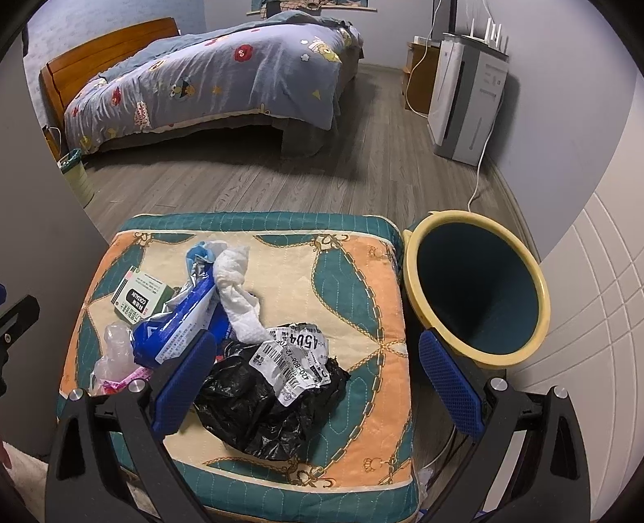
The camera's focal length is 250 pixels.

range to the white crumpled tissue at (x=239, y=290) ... 9.7 in
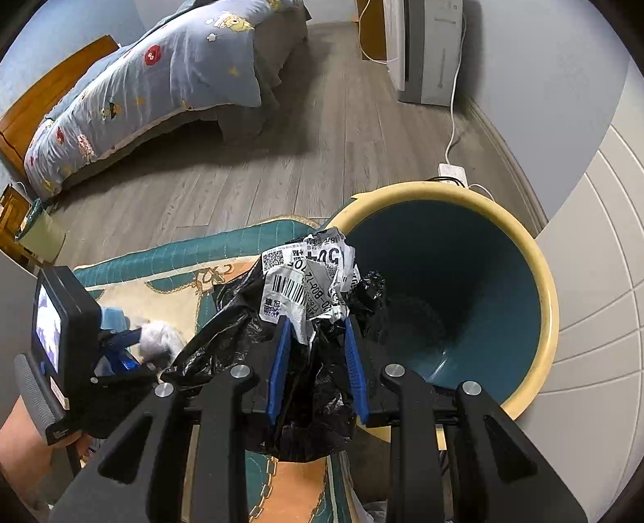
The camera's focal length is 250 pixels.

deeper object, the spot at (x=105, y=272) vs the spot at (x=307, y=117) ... the spot at (x=307, y=117)
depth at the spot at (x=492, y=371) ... 9.0 in
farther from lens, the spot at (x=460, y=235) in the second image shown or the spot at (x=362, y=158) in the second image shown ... the spot at (x=362, y=158) in the second image shown
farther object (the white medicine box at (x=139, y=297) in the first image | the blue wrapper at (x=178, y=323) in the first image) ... the white medicine box
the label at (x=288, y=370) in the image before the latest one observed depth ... 8.4 in
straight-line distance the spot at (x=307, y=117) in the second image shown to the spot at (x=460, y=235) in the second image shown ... 30.6 in
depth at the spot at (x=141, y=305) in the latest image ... 10.3 in
